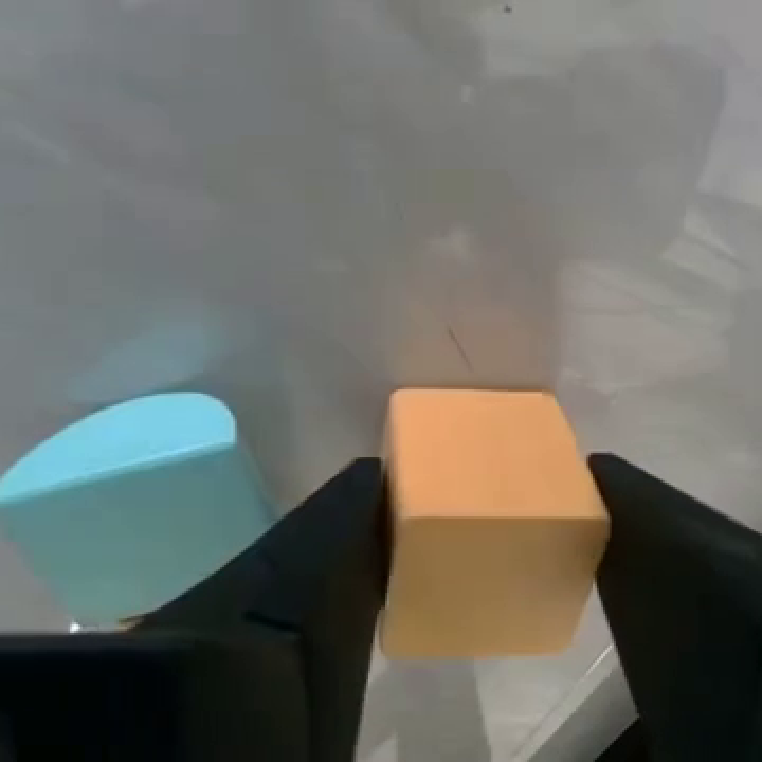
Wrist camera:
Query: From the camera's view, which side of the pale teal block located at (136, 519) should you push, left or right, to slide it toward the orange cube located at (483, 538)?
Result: left
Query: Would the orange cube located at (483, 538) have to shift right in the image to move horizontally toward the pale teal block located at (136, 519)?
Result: no
